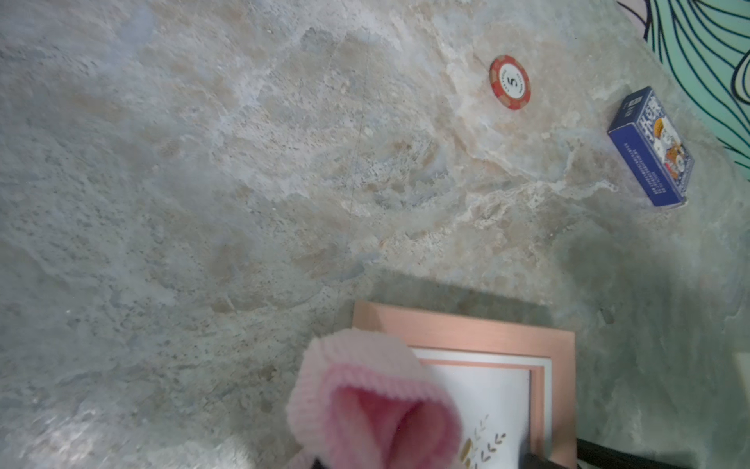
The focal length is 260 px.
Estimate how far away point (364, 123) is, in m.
0.15
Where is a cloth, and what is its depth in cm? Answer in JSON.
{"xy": [373, 406], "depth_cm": 7.6}
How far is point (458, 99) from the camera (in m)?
0.18
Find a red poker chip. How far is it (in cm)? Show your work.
Pixel: (511, 83)
Edge pixels: (501, 55), (518, 109)
Size in the image = √((518 − 501)² + (109 − 55)²) = 57 px
Physical size ≈ 4.1 cm
Depth = focal length × physical size ÷ size in the image = 260 × 4.1 ÷ 57 = 18.7 cm
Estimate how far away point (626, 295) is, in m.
0.22
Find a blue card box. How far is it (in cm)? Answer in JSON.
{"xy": [649, 150], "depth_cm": 22.9}
